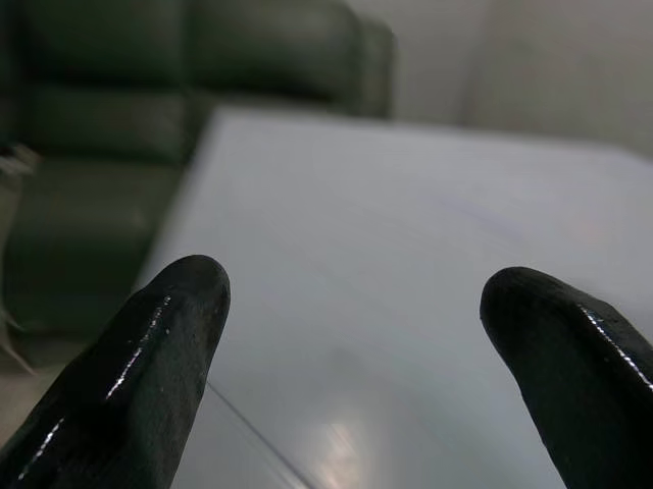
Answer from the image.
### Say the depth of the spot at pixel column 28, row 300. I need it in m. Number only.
0.879

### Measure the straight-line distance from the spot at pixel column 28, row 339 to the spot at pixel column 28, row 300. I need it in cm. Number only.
13.3

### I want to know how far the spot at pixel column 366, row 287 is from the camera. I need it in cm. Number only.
26.8

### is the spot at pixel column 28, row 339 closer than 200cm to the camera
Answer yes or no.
Yes.

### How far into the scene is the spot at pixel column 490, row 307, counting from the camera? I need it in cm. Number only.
9.9

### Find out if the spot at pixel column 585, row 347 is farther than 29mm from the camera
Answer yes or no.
Yes.

